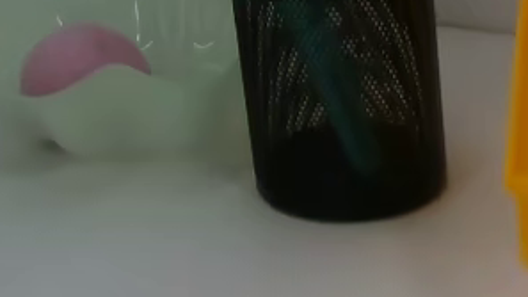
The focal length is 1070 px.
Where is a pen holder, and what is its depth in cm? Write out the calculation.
Position in the image: (358, 20)
Edges: (241, 76), (438, 65)
Apparent size = √((438 − 241)² + (76 − 65)²) = 197 px
Physical size ≈ 7.8 cm
Depth = focal length × physical size / apparent size = 1070 × 7.8 / 197 = 42.4 cm
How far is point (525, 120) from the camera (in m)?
0.326
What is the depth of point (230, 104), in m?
0.489
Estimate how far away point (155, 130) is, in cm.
50.3
